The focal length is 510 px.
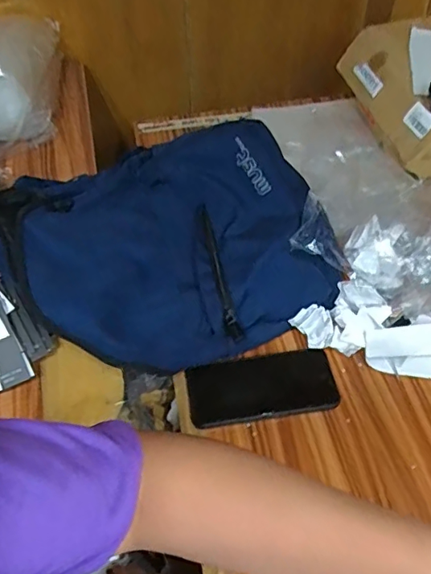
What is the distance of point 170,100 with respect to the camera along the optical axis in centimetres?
124.4

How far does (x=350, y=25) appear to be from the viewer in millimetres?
1165

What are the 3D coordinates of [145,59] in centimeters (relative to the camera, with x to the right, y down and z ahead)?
(-16.3, -53.1, 120.0)

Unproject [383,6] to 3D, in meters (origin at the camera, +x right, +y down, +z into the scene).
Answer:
(0.364, -0.611, 1.142)

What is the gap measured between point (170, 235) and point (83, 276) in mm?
145

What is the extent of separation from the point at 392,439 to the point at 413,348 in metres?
0.11

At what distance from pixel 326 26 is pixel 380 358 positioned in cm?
85.2

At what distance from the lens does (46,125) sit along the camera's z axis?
0.89 metres

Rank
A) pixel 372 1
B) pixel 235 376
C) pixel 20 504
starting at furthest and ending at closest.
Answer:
pixel 372 1, pixel 235 376, pixel 20 504

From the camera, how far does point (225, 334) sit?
0.62 meters

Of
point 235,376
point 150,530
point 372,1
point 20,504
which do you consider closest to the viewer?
point 20,504

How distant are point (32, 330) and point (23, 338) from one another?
0.050 ft

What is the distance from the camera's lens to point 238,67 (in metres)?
1.18

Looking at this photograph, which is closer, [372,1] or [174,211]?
[174,211]

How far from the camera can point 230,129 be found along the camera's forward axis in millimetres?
738

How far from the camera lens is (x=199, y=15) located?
110.4cm

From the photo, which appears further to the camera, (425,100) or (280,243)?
(425,100)

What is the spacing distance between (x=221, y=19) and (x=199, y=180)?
53.6 centimetres

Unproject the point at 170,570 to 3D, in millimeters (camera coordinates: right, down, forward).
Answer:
(-114, 722, 1282)

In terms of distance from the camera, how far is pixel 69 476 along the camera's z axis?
0.850 feet

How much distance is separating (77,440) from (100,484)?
0.03 metres

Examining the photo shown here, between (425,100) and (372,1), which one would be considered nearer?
(425,100)

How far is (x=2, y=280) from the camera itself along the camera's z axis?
2.077 feet
